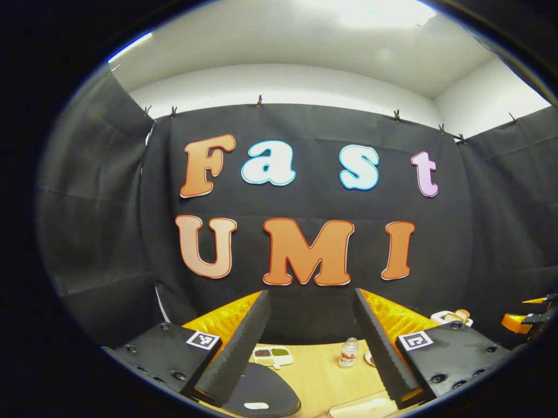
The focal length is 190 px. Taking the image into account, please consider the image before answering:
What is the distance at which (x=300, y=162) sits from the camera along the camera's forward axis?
659 millimetres

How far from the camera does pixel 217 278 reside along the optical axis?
634mm

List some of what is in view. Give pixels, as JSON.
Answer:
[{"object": "dark grey rice cooker", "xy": [263, 395]}, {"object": "red label", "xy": [349, 352]}, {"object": "pale wooden table", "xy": [318, 371]}]

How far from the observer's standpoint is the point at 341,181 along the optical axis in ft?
2.101

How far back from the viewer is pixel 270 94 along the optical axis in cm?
103.5

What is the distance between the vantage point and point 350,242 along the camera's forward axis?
0.611m

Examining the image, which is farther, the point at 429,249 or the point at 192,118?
the point at 192,118

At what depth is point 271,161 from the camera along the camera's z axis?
66.0 centimetres

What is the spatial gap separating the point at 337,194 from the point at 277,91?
0.979 meters

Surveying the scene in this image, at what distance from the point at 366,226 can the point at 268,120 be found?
0.618m

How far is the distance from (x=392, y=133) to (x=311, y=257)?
70.6 cm

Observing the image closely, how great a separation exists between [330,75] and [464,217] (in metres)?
1.486

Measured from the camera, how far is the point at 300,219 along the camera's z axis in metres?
0.633

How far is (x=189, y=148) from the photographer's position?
68.5cm

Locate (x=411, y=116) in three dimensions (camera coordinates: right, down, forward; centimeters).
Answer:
(104.2, -88.6, 105.0)

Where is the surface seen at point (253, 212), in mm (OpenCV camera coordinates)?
(-91, 15, 647)
